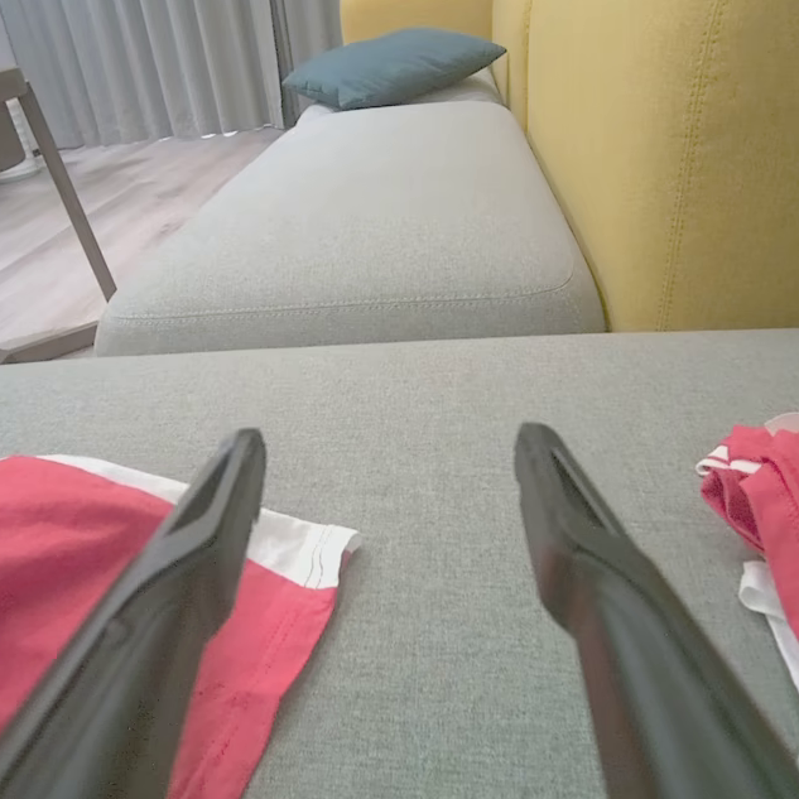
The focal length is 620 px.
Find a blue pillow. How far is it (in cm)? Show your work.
Position in the image: (376, 72)
Edge pixels: (302, 93), (487, 41)
Size in pixels = √((487 − 302)² + (93 − 41)²) = 192 px
Physical size ≈ 52.0 cm
Distance = focal length × physical size ÷ size in pixels = 620 × 52.0 ÷ 192 = 167.9 cm
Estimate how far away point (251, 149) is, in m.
3.174
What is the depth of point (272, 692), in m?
0.227
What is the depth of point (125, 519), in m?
0.240
